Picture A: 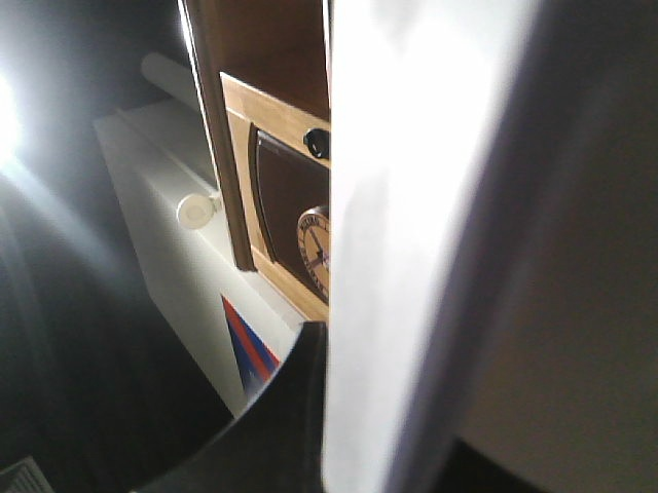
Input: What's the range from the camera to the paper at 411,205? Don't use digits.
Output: Six centimetres
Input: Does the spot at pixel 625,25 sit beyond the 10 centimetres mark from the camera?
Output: No
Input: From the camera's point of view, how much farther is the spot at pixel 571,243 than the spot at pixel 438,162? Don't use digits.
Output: Twenty-three centimetres
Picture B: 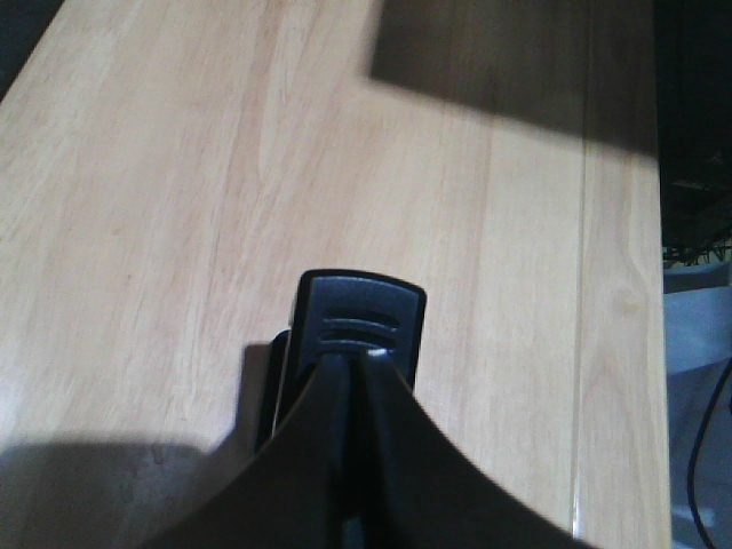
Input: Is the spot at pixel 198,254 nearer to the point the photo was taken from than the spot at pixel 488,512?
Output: No
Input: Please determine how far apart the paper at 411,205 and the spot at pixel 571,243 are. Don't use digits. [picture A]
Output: Twenty-six centimetres
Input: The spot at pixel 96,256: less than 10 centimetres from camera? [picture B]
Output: No
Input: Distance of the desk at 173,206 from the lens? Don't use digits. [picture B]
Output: Twenty-three centimetres
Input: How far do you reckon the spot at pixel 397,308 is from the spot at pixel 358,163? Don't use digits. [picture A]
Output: Two centimetres
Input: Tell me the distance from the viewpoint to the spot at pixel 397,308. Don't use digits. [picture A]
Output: Six centimetres
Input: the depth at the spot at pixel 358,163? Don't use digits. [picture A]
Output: Seven centimetres
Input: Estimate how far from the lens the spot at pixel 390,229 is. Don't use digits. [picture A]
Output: Six centimetres
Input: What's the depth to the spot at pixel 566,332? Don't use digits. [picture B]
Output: Twenty-three centimetres
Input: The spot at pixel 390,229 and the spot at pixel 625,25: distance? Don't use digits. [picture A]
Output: Four centimetres
